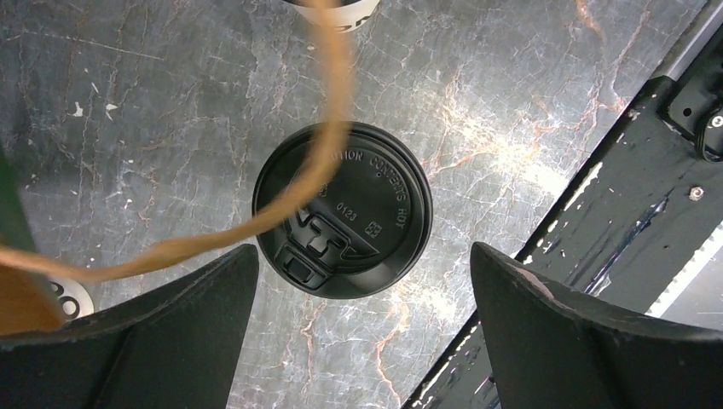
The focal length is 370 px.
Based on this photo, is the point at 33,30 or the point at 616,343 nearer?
the point at 616,343

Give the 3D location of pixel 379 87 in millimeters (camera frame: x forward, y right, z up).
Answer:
(277, 9, 89)

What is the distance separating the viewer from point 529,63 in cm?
27.4

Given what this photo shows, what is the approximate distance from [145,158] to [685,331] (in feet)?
1.06

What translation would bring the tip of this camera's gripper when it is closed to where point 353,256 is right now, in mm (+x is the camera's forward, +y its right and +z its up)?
(27, -5, -6)

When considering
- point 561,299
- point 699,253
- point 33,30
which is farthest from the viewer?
point 699,253

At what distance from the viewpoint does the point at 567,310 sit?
81 millimetres

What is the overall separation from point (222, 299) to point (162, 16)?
0.25 m

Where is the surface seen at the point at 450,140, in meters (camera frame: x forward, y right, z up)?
(0.284, 0.064, 0.051)

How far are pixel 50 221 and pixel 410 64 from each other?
31.1cm

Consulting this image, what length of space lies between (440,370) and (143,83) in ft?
1.10

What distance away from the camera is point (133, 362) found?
6.9cm

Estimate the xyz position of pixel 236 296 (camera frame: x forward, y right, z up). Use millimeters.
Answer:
(123, -44, -30)

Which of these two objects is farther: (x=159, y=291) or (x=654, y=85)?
(x=654, y=85)

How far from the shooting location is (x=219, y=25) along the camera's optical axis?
10.53 inches

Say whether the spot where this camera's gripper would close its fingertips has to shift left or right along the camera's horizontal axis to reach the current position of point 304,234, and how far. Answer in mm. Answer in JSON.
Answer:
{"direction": "left", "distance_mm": 28}

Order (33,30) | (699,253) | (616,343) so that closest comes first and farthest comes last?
(616,343) < (33,30) < (699,253)

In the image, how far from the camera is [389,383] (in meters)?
0.32

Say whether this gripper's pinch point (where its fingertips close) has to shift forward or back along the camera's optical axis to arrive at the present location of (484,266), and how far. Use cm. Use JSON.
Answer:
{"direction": "back", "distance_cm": 2.0}

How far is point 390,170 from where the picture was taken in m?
0.17

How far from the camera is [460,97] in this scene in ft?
0.91

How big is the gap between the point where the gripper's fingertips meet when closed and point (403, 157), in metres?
0.05

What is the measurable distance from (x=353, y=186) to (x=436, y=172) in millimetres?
134

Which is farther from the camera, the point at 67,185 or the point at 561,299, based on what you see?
the point at 67,185

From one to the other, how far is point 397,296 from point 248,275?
19.3 centimetres

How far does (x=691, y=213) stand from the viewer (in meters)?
0.29

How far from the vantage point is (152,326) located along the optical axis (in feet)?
0.25
